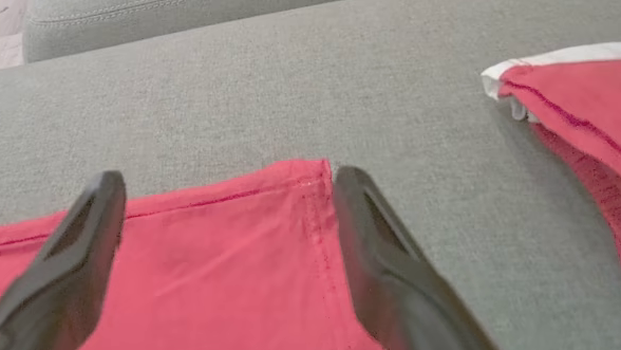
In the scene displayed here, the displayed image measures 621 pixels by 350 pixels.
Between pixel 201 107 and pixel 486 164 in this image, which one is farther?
pixel 201 107

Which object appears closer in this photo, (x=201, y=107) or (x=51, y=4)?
(x=201, y=107)

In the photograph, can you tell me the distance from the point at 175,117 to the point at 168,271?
0.10 meters

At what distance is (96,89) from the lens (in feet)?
1.08

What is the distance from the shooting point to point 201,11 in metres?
0.50

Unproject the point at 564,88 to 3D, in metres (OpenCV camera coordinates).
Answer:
(0.102, -0.036, 0.228)

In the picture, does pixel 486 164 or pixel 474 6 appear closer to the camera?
pixel 486 164

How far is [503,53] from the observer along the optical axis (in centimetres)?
30.6

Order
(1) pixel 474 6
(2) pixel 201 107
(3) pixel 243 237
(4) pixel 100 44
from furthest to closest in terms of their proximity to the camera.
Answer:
(4) pixel 100 44, (1) pixel 474 6, (2) pixel 201 107, (3) pixel 243 237

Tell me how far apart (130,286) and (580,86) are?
204mm

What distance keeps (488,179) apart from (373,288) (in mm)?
173

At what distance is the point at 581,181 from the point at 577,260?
0.03 meters

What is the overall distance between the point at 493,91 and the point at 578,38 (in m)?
0.08

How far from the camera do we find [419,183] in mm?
244

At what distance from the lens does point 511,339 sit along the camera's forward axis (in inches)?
7.81

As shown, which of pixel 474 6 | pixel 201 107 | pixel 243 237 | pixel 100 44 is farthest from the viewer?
pixel 100 44

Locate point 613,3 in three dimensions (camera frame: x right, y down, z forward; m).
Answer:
(0.181, -0.104, 0.338)

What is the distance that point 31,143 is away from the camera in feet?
0.95

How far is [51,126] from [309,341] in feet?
0.69

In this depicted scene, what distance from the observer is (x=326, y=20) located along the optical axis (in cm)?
36.3

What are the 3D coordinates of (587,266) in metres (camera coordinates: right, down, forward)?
(0.102, 0.034, 0.215)

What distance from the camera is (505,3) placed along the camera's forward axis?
350 mm

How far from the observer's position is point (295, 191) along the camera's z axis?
9.40 inches
